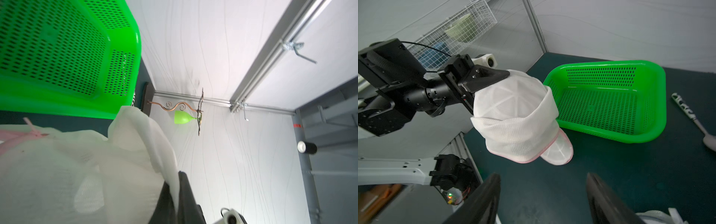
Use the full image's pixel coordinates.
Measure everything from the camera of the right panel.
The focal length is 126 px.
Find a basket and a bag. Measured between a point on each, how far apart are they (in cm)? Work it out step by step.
Basket: pixel (660, 97), depth ≈ 31.4 cm
Bag: pixel (512, 120), depth ≈ 19.1 cm
Gap across the image ≈ 34.3 cm
Depth gap = 31.4 - 19.1 = 12.3 cm
Total distance = sqrt(gap across the image^2 + depth gap^2) = sqrt(34.3^2 + 12.3^2) = 36.4 cm
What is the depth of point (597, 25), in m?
0.549
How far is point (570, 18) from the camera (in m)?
0.608
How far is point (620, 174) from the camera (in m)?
0.334
